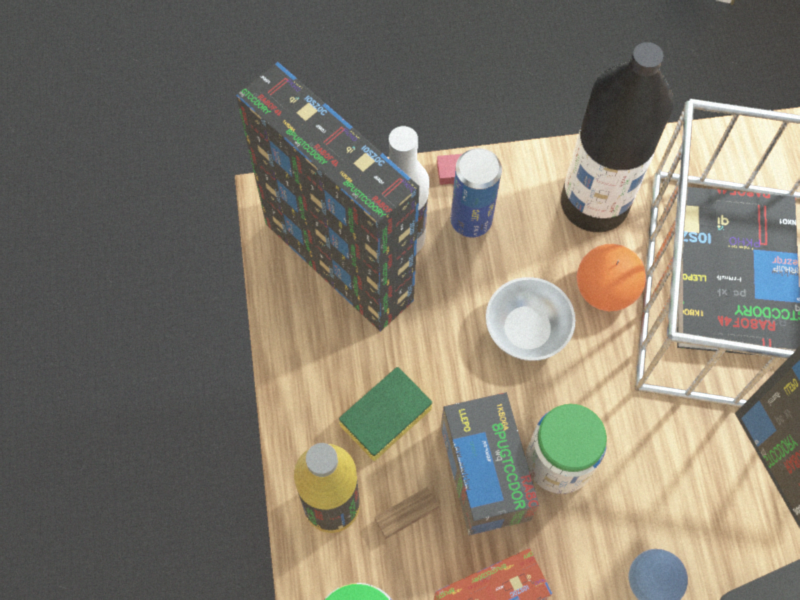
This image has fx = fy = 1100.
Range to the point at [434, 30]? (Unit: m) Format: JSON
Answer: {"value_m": 2.39}
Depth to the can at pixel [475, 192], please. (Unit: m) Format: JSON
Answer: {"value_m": 1.26}
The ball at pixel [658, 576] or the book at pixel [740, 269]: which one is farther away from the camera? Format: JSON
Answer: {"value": "book"}
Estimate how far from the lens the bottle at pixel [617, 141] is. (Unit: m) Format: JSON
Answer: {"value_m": 1.18}
